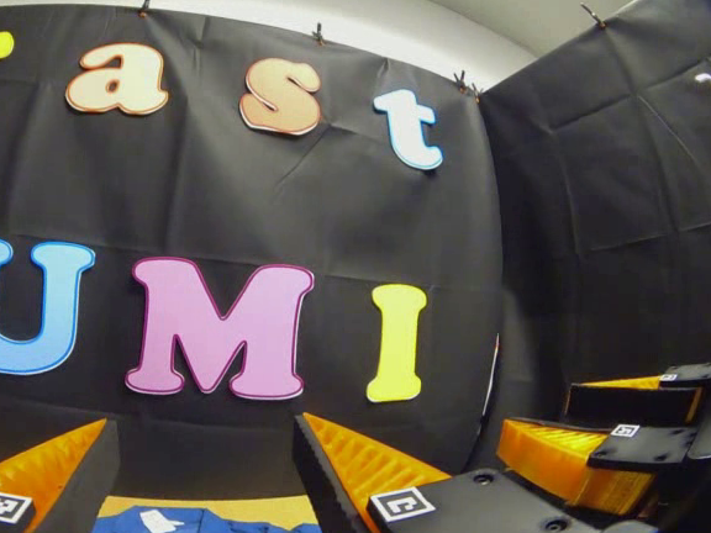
(1) Let me know the depth of pixel (340, 454).
a: 11.7 cm b: 49.0 cm c: 100.1 cm d: 24.0 cm
Solution: a
(2) Is pixel (307, 111) at a shallower depth than pixel (131, 528)?
a: Yes b: No
Solution: b
(3) Given pixel (519, 144) and pixel (338, 485), return the one closer to the camera.
a: pixel (338, 485) b: pixel (519, 144)
Solution: a
(4) What depth does the camera see pixel (304, 175) at?
a: 20.1 cm b: 41.3 cm c: 174.8 cm d: 84.9 cm
Solution: d
(5) What is the depth value of pixel (324, 260)?
a: 50.7 cm b: 84.2 cm c: 30.6 cm
Solution: b
(6) Distance from pixel (304, 175) to pixel (324, 260)?
a: 47.6 cm b: 21.7 cm
Solution: b
